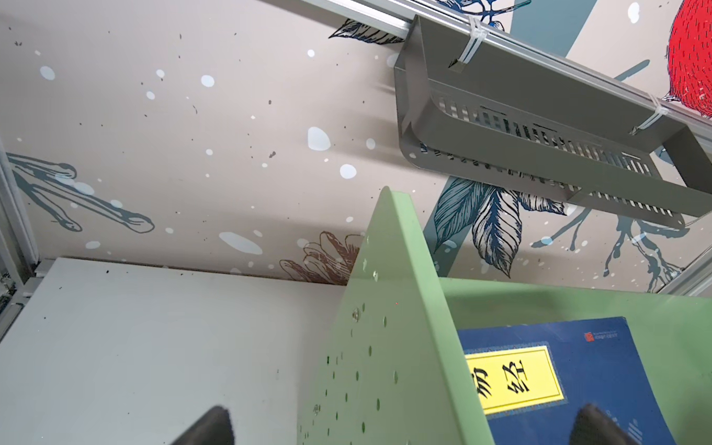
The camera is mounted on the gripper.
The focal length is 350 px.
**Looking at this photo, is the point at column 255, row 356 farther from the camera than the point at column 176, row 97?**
yep

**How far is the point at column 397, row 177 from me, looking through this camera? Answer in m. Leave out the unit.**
0.519

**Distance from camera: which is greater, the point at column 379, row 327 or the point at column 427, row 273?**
point at column 379, row 327

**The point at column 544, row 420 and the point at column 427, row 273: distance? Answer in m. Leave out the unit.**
0.116

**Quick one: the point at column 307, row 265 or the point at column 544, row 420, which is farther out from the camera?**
point at column 307, row 265

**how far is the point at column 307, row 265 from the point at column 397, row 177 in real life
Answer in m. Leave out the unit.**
0.214

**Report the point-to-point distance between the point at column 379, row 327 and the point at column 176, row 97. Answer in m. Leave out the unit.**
0.359

